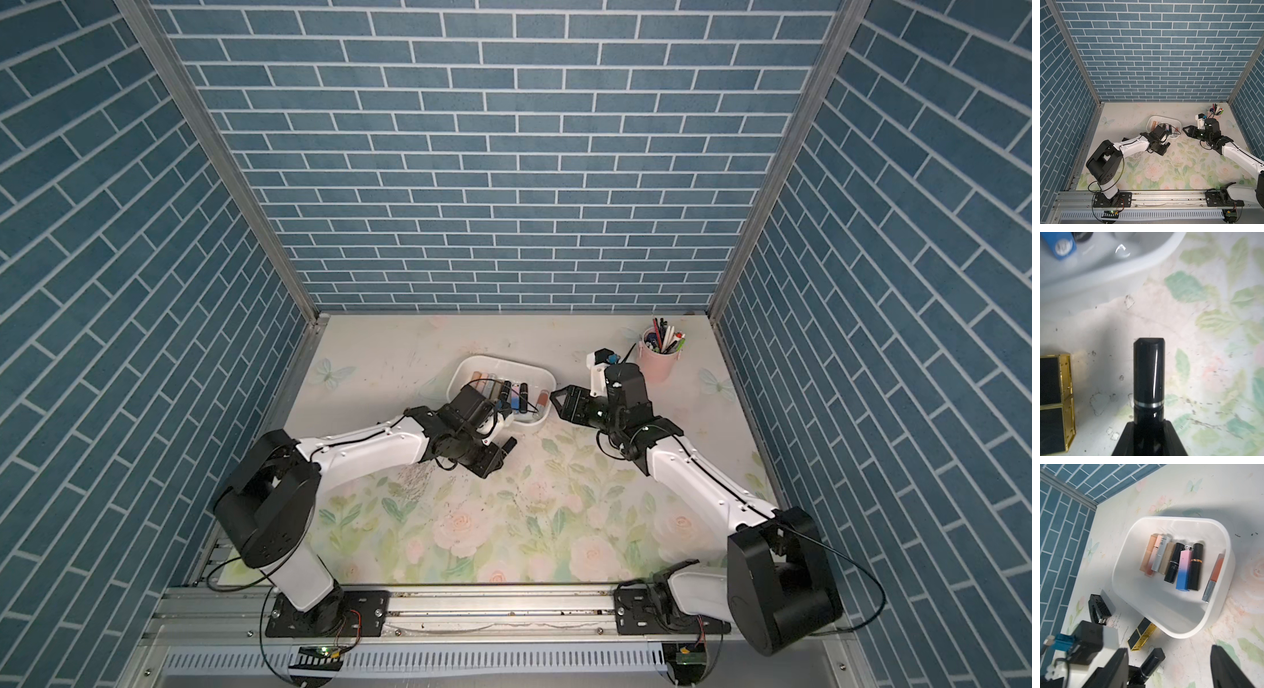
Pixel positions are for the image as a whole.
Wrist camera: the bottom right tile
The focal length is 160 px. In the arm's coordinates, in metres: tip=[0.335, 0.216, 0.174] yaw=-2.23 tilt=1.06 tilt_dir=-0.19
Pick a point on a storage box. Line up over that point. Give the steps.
Storage box: pixel (1227, 540)
Where the gripper would land: (1242, 646)
Gap right in the picture ≈ 0.021 m, after correcting for the viewing angle (in raw pixels, the point is left of the landing spot)
Gap up in the picture ≈ 0.116 m
Picture right, in the arm's axes = (cos(yaw), sin(yaw)) = (cos(-2.23), sin(-2.23)) = (-0.612, -0.790)
Picture up, in the arm's axes = (-sin(yaw), cos(yaw)) = (0.790, -0.612)
Move = gap right × picture right + gap up × picture up = 0.021 × (-0.612, -0.790) + 0.116 × (0.790, -0.612) = (0.079, -0.088) m
New position = tip + move = (0.335, 0.216) + (0.079, -0.088) = (0.414, 0.128) m
Distance to move = √(0.079² + (-0.088)²) = 0.118 m
Lined up before the move (within 0.02 m)? 0.118 ≥ 0.02, so no
